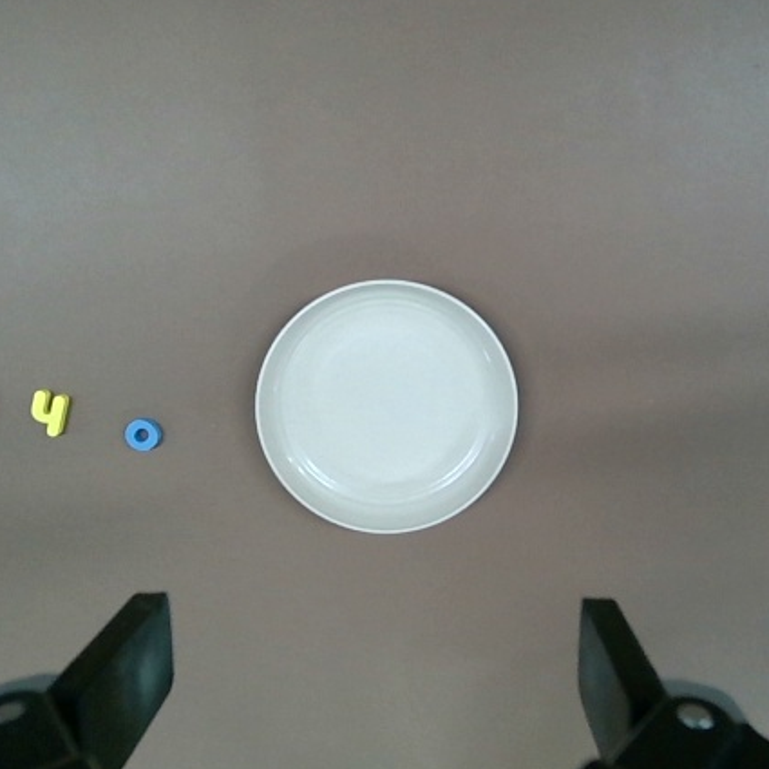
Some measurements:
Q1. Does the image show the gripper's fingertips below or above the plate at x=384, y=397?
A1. Below

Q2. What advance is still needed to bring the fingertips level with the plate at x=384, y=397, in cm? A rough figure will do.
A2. 39 centimetres

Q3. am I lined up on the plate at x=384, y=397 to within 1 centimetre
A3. Nope

